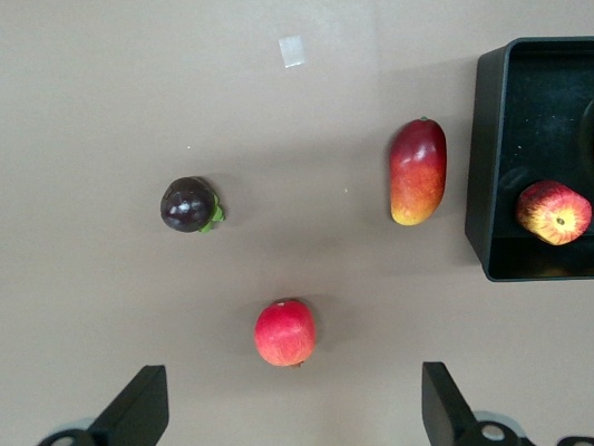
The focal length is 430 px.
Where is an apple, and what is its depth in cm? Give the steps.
Pixel: (552, 211)
Edge pixels: (523, 192), (583, 232)
Size in the image = √((583 − 523)² + (232 − 192)²) = 72 px
Physical size ≈ 7.5 cm
Distance from the camera = focal length × physical size ÷ size in the image = 430 × 7.5 ÷ 72 = 44.8 cm
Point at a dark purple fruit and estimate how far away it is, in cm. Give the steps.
Pixel: (191, 210)
Edge pixels: (161, 208), (217, 201)
Size in the image = √((217 − 161)² + (208 − 201)²) = 56 px
Physical size ≈ 6.1 cm
Distance from the camera = focal length × physical size ÷ size in the image = 430 × 6.1 ÷ 56 = 46.8 cm
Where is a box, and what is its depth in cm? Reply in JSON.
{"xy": [545, 90], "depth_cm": 49.0}
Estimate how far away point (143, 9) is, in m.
0.458
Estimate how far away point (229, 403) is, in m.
0.620
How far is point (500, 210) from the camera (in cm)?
53.3
